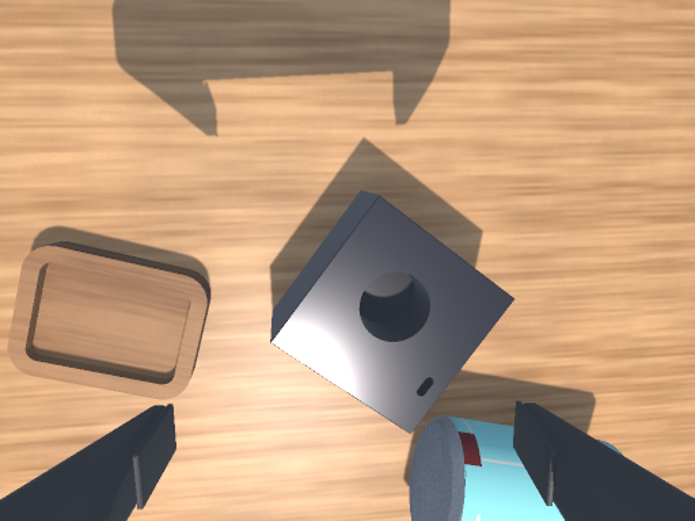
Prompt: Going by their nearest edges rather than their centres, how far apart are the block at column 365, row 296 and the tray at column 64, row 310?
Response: 3.5 centimeters.

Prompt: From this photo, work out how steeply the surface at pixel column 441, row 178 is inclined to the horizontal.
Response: 0°.

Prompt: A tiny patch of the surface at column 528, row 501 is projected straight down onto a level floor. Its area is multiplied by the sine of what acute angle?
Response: 63°.

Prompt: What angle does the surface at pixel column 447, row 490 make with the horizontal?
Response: 88°.

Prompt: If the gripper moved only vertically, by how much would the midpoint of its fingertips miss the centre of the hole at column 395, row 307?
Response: 3.8 centimeters.

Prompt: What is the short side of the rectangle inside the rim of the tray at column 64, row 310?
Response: 5.4 centimeters.

